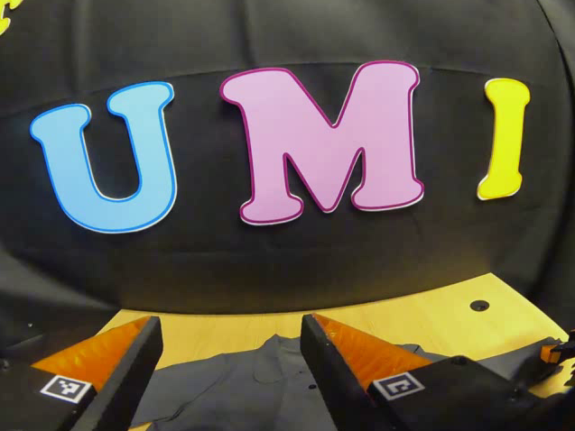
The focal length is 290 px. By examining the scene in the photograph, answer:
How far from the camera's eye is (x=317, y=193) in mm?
515

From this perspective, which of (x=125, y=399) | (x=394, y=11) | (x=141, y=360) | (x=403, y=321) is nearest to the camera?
(x=125, y=399)

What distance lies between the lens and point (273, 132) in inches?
18.22

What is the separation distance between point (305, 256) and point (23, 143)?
2.221 feet

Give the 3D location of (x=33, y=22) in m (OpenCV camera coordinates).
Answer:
(-0.527, -0.477, 0.297)

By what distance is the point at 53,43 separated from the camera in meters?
0.336

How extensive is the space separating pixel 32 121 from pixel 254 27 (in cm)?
50.1

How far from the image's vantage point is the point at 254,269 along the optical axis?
599mm

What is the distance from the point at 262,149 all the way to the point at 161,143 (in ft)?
0.593

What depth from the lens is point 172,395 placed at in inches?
14.20

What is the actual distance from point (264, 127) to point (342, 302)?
493mm

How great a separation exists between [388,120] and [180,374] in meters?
0.643

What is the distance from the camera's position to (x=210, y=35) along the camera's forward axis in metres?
0.393

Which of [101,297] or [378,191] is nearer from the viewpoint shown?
[378,191]

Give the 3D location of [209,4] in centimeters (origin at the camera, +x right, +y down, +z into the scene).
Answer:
(-11.5, -42.2, 36.8)

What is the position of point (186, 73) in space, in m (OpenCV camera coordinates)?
(-0.164, -0.276, 0.414)

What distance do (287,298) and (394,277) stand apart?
258 millimetres

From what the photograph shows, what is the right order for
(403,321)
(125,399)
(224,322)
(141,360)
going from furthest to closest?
(224,322), (403,321), (141,360), (125,399)

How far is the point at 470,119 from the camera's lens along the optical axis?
1.566 feet

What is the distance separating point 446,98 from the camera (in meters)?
0.458

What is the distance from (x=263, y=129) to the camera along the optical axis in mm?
460

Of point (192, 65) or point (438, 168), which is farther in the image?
point (438, 168)

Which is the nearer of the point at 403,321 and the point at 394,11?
the point at 394,11
